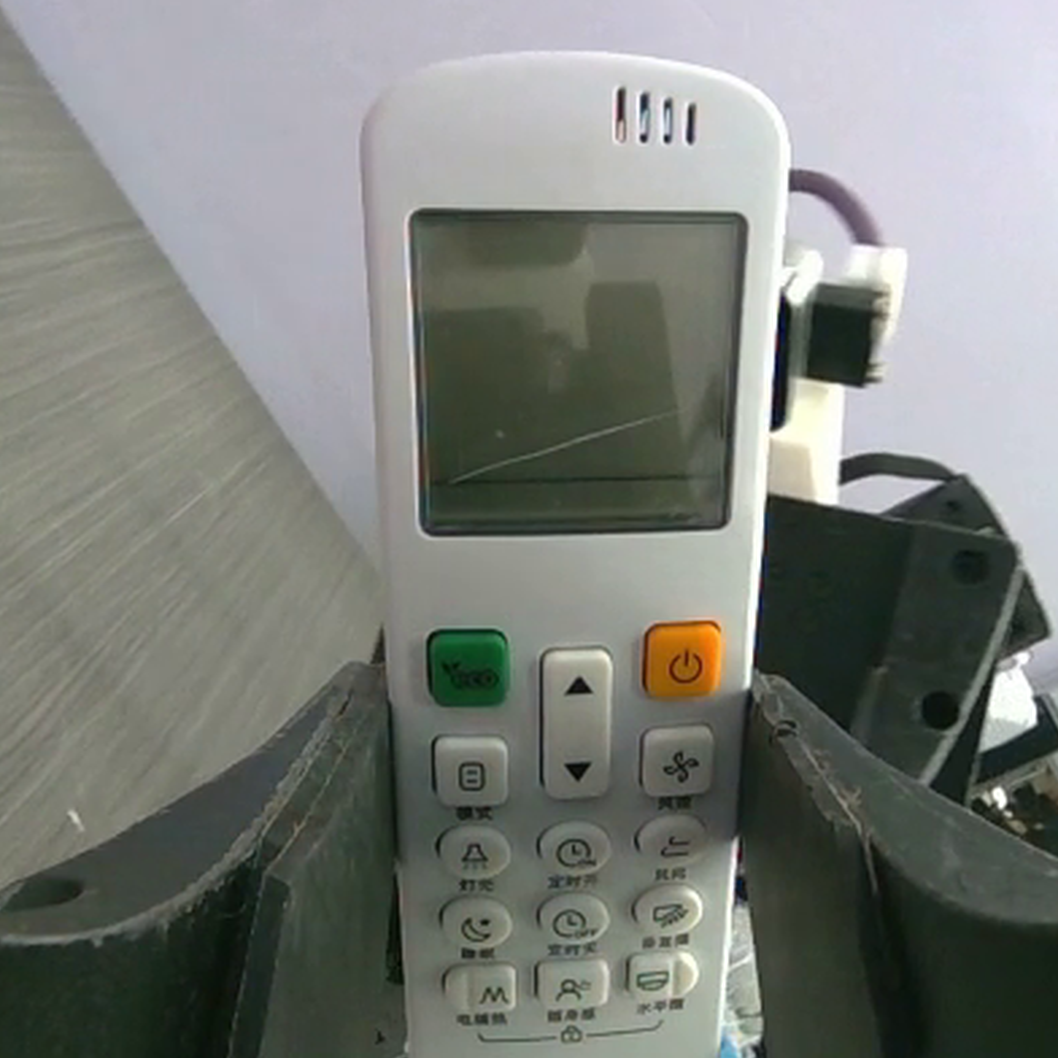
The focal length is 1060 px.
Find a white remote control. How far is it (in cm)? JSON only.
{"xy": [576, 211], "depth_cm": 11.0}
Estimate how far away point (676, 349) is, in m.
0.116
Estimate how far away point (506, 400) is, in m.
0.117
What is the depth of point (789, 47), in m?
0.628
